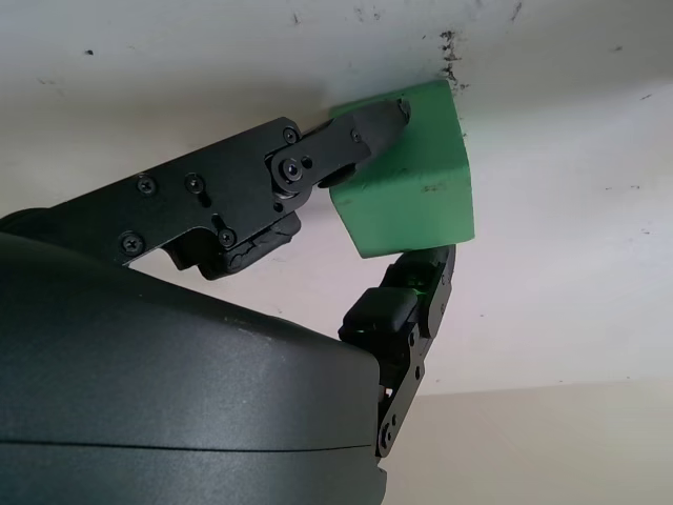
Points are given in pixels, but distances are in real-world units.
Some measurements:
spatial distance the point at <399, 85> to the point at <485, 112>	1.4 inches
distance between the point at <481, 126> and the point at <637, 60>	2.2 inches
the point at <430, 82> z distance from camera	6.1 inches
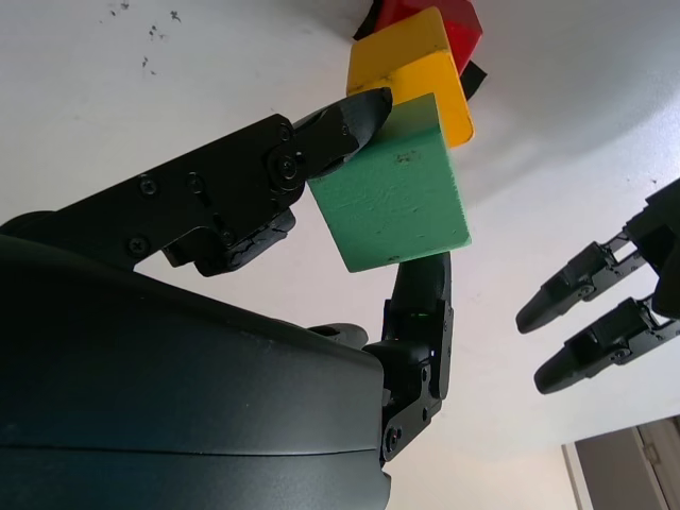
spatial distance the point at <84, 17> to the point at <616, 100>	12.9 inches
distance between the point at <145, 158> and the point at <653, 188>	15.1 inches
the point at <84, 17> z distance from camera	9.4 inches
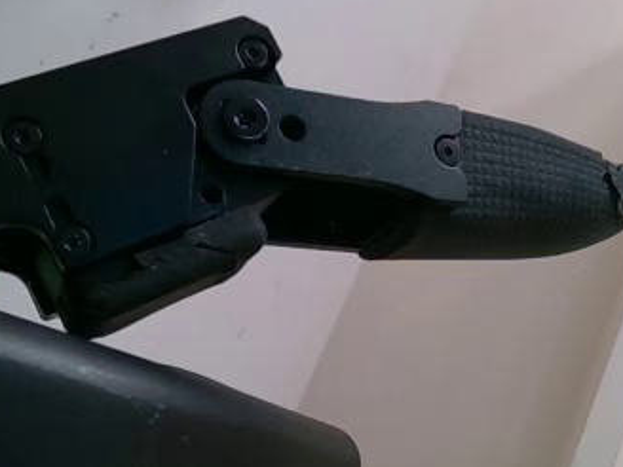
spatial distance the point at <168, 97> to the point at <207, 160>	0.3 inches
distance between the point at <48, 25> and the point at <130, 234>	7.2 inches
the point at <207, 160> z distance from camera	3.2 inches
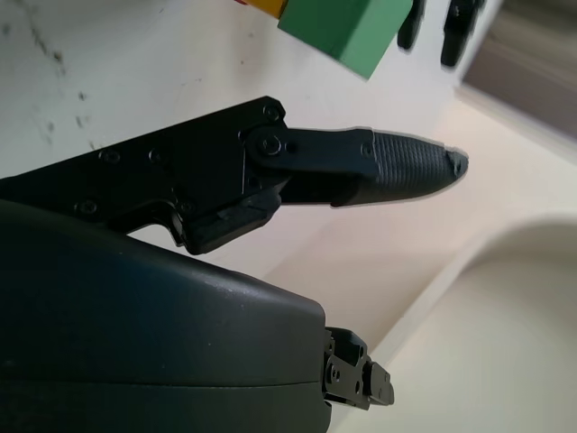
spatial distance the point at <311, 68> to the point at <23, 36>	9.8 inches
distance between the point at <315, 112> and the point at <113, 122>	9.3 inches
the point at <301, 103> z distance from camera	15.5 inches
